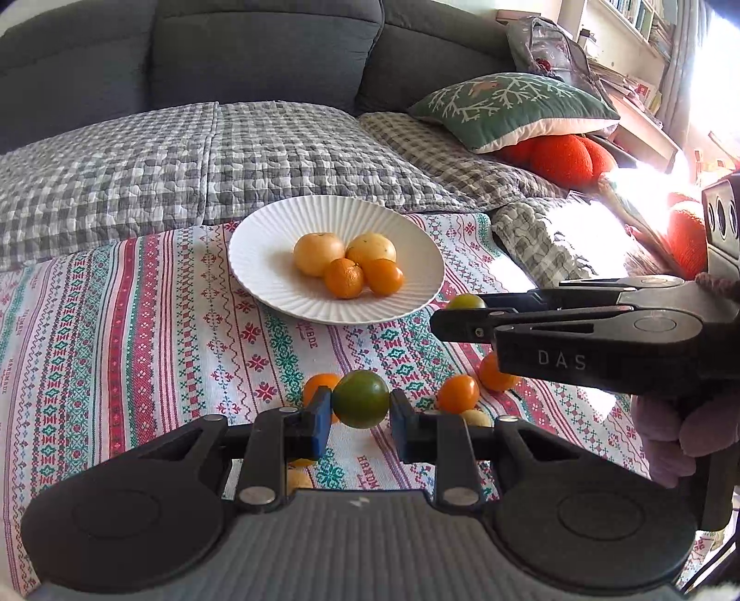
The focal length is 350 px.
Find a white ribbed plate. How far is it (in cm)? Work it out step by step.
Position in the image: (260, 247)
Edges: (228, 252), (444, 269)
Span in the image = √((444 − 228)² + (269 − 252)²) = 217 px
Real span ≈ 20.8 cm
Depth = focal length × real span ÷ span in the image = 350 × 20.8 ÷ 217 = 33.5 cm
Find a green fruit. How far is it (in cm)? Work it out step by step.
Position in the image: (360, 397)
Edges: (360, 370), (360, 428)
Span in the image = 428 − 370 = 58 px
Real span ≈ 2.7 cm
Depth = focal length × real span ÷ span in the image = 350 × 2.7 ÷ 58 = 16.3 cm
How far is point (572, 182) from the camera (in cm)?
55.8
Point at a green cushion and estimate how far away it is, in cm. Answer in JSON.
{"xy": [497, 111], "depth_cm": 51.0}
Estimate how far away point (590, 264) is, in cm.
37.9
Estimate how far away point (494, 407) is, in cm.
26.8
